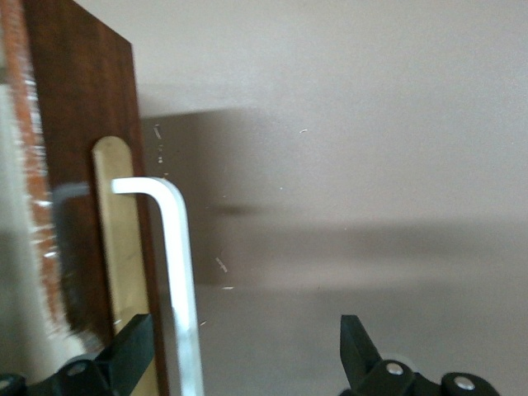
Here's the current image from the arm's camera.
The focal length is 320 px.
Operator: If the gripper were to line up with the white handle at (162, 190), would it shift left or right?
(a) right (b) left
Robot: (b)
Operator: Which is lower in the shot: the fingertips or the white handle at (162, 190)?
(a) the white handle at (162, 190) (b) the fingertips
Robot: (b)
